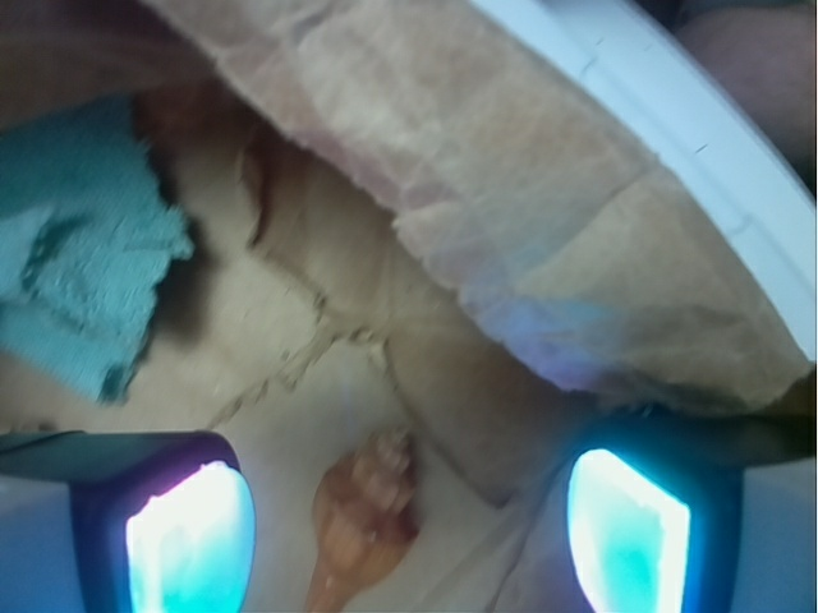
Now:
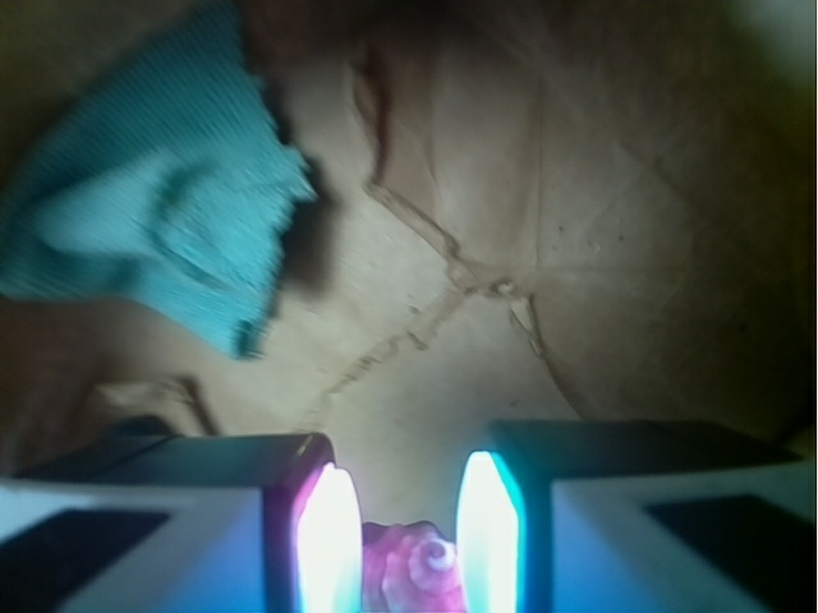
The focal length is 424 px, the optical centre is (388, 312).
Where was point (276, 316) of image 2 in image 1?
[147, 362]
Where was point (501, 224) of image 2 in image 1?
[361, 283]
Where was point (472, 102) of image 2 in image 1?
[338, 183]
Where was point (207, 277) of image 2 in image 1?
[84, 322]
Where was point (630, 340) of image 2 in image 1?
[462, 377]
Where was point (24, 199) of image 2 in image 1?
out of view
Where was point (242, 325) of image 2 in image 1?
[108, 370]
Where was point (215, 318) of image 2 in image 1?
[79, 364]
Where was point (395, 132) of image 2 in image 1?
[273, 201]
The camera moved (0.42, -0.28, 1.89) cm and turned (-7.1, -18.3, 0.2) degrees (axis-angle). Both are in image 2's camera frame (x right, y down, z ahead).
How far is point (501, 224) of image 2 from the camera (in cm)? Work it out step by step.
In image 1: (361, 283)
Lens distortion: small
Corrected for the turn = (361, 283) rotated by (7.1, 18.3, -0.2) degrees = (500, 227)
Parallax in y = 227 − 224 = 3 px, too small to triangulate
Estimated depth ≈ 11.7 cm
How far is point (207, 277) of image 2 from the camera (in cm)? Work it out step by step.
In image 1: (84, 322)
Lens distortion: too large to triangulate
Estimated depth ≈ 11.2 cm
